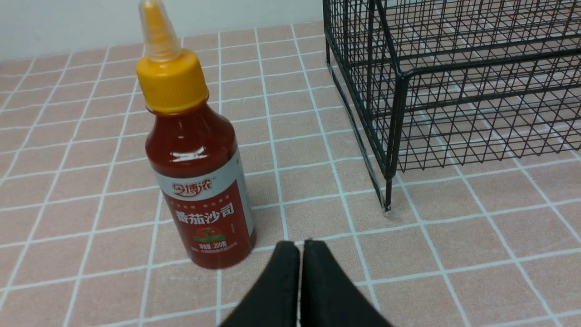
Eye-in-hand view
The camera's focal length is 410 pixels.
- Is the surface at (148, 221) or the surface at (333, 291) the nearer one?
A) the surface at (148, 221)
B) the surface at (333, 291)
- B) the surface at (333, 291)
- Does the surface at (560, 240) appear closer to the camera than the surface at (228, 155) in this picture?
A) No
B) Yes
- A) No
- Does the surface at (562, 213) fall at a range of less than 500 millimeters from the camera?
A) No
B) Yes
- B) Yes
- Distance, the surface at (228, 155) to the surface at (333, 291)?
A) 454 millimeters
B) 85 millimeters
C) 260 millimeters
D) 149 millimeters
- D) 149 millimeters
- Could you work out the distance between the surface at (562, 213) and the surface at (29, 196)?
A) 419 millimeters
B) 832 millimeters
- A) 419 millimeters
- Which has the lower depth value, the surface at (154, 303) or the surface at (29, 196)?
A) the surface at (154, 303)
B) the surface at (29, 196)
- A) the surface at (154, 303)
